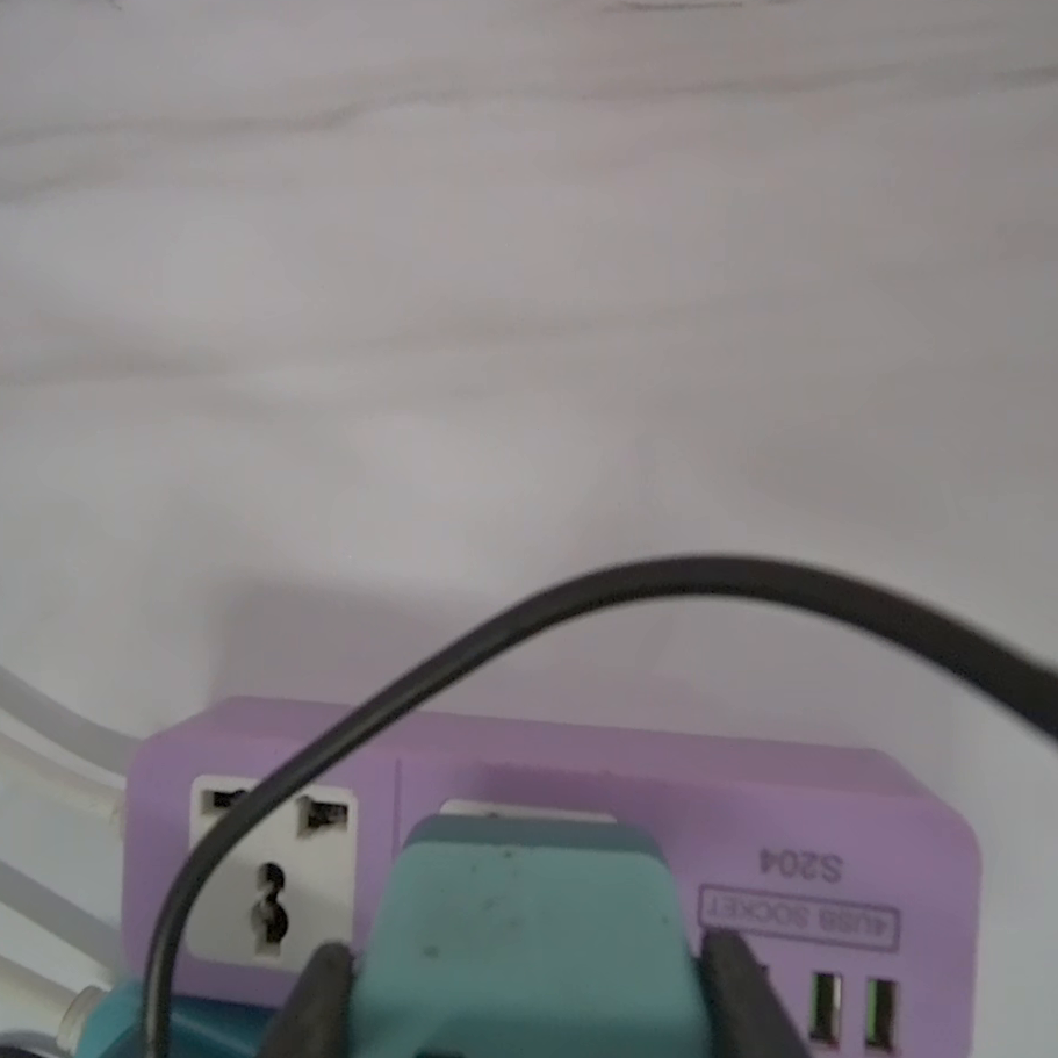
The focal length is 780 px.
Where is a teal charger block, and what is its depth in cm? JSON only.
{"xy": [527, 966], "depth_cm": 8.7}
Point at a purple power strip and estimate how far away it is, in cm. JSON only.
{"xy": [814, 850], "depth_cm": 13.5}
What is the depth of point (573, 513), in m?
0.17
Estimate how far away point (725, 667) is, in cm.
16.3
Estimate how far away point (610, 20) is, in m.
0.17
